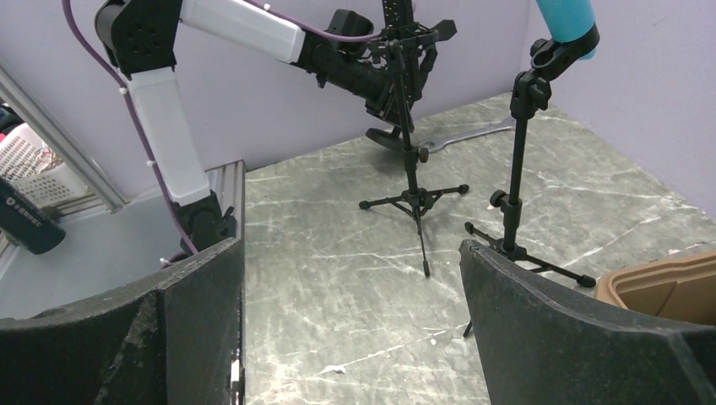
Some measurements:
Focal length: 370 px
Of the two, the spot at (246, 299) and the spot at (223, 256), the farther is the spot at (246, 299).
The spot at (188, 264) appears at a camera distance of 0.111 m.
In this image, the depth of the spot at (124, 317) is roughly 0.076 m.
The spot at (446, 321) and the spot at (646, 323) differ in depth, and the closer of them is the spot at (646, 323).
